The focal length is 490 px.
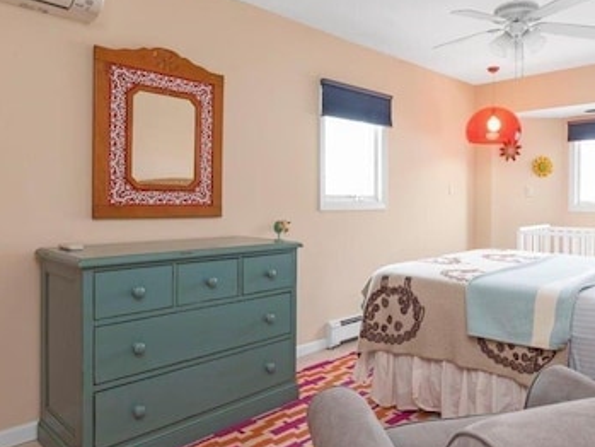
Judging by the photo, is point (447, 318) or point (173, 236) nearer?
point (447, 318)

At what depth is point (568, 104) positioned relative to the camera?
438cm

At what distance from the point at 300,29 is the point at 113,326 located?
2414 millimetres

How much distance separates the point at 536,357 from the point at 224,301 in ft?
5.01

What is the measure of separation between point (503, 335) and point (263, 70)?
229 centimetres

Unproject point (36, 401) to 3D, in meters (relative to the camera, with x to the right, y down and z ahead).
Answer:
(-1.22, 0.85, 2.64)

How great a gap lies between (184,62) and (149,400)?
1837 mm

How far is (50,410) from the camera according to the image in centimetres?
254

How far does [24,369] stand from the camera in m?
2.60

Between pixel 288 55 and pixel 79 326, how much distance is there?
2248mm

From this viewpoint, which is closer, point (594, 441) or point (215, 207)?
point (594, 441)

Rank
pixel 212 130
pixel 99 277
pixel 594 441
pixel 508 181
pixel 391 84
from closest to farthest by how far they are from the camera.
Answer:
pixel 594 441 < pixel 99 277 < pixel 212 130 < pixel 391 84 < pixel 508 181

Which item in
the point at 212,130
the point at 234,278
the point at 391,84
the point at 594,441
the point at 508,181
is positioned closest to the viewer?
the point at 594,441

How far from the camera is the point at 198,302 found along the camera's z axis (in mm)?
2495

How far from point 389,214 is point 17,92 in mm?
2845

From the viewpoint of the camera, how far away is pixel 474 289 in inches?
93.5

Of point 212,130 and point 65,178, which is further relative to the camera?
point 212,130

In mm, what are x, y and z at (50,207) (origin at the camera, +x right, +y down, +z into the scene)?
(-1171, -87, 2629)

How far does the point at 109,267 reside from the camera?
222 cm

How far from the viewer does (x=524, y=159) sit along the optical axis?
203 inches

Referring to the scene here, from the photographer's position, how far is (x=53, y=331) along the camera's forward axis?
98.3 inches

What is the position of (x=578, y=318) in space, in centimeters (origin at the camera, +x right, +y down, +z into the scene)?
(126, 42, 206)

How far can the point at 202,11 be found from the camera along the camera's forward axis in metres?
3.08
